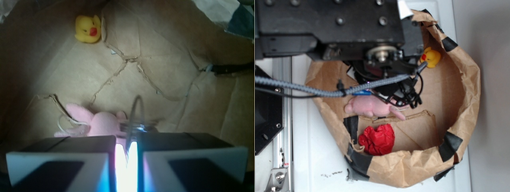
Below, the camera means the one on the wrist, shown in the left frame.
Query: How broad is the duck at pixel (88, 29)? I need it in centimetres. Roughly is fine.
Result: 3 cm.
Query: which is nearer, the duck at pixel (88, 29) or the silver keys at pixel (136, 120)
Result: The duck.
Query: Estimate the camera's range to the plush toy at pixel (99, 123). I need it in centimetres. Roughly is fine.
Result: 13 cm.
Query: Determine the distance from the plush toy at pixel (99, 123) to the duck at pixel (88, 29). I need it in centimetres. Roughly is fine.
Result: 11 cm.
